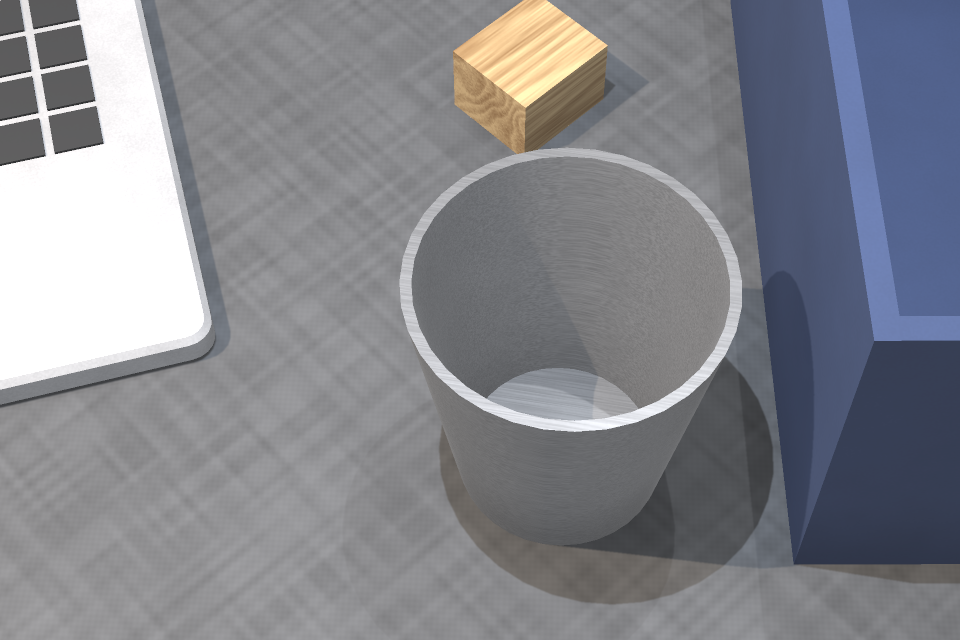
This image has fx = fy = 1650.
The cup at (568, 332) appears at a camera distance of 490 millimeters.
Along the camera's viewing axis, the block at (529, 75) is 537 millimeters out.
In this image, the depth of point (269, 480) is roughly 487 millimeters.
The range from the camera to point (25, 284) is 512 millimeters.
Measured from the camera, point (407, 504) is 483 millimeters away.
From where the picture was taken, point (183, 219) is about 525 millimeters away.
